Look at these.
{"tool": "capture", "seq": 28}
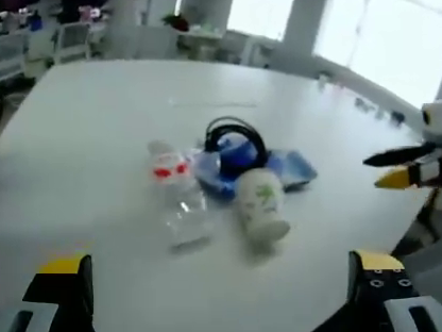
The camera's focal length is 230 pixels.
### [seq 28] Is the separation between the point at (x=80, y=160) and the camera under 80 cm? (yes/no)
yes

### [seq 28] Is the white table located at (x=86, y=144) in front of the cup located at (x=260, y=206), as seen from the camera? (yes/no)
no

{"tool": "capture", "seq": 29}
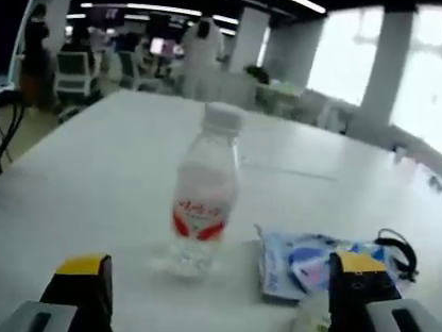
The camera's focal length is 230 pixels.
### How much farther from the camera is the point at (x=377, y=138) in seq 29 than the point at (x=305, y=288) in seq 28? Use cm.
220.5

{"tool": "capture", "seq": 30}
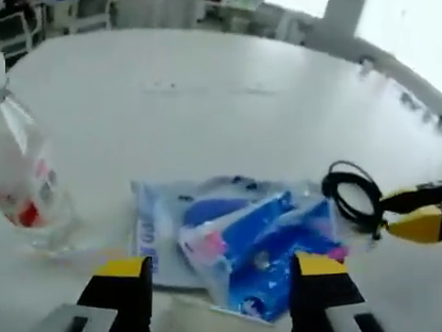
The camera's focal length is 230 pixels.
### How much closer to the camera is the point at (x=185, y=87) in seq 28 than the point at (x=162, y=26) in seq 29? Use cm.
199.8

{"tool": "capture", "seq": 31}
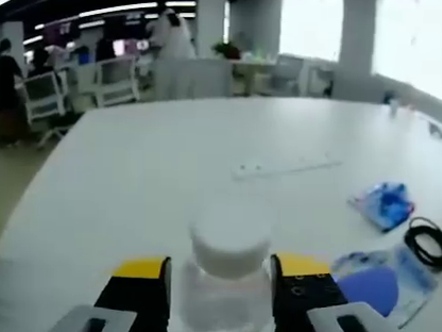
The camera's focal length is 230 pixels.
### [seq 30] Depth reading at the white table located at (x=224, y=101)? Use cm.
41.1

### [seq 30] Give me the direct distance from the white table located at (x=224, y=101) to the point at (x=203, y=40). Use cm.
47.5

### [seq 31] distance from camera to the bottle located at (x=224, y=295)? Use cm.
9.1

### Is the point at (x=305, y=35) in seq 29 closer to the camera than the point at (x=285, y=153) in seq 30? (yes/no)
no

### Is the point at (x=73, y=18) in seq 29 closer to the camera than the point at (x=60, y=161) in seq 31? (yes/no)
no

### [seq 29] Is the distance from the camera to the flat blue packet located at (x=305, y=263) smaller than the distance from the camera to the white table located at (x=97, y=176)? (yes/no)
yes

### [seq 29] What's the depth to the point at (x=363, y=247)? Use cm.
27.7

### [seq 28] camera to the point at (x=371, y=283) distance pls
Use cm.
7.1

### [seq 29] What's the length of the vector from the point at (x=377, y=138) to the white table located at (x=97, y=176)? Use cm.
312.0

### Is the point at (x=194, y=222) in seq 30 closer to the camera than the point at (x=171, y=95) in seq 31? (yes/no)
yes

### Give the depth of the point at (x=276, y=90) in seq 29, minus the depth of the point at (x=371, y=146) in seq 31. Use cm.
262.6

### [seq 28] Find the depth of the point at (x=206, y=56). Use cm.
308.4

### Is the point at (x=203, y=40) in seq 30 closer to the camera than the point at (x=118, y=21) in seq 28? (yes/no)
yes

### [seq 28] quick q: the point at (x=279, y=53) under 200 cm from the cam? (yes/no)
no

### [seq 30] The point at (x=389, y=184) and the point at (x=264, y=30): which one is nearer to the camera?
point at (x=389, y=184)

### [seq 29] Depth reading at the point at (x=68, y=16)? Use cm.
362.6

